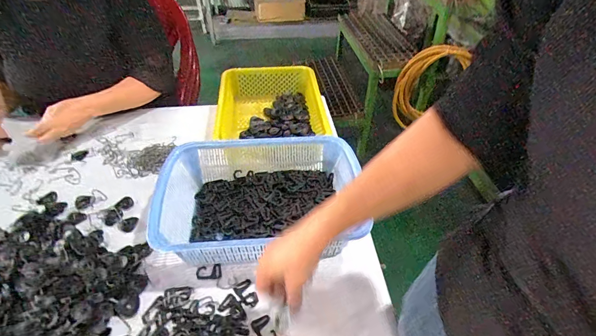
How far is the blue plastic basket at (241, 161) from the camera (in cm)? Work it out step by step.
Edge pixels: (146, 234), (373, 221)
Actual size ≈ 43.2 cm
Size in the image = √((373 − 146)² + (234 − 221)²) = 227 px
Focal length ≈ 340 px
Distance from the camera = focal length × actual size / size in the image = 340 × 43.2 / 227 = 64.7 cm
